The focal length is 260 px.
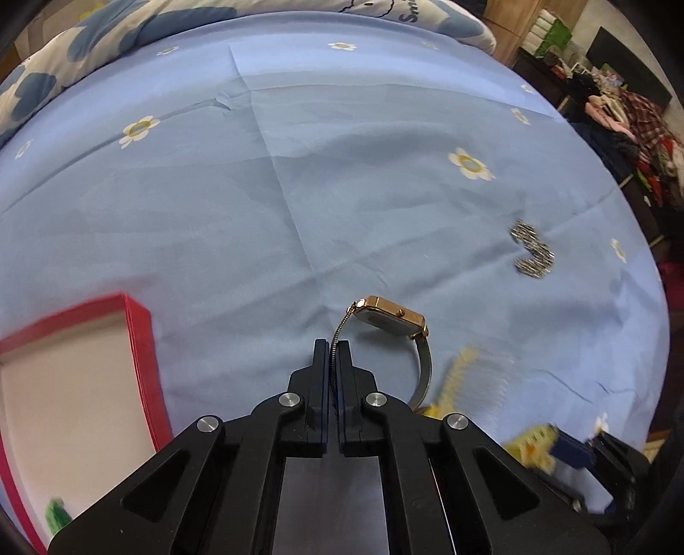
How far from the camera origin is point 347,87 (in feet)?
0.76

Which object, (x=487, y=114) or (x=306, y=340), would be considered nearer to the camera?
(x=306, y=340)

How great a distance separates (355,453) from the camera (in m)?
0.07

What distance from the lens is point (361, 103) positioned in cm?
22.1

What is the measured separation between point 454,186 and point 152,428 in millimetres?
254

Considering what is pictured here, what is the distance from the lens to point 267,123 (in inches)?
7.40

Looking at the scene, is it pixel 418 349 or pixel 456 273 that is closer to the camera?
pixel 418 349

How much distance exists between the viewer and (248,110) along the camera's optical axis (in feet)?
0.64

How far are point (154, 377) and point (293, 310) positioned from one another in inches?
3.23

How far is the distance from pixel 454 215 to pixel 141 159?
259 millimetres

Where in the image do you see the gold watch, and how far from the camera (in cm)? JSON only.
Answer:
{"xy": [391, 320], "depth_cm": 12.4}

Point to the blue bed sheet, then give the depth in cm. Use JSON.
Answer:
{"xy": [299, 193], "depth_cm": 16.3}

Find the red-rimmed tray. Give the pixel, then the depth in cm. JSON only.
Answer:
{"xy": [139, 340], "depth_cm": 9.9}

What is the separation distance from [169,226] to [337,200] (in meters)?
0.11

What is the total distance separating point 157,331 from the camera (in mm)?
120

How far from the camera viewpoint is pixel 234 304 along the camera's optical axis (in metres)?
0.13

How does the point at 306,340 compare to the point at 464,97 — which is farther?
the point at 464,97

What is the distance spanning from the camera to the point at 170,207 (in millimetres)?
149

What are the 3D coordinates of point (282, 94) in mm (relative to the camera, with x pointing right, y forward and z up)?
(-46, 210, 184)

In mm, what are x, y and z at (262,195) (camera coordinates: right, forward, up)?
(-43, 159, 55)
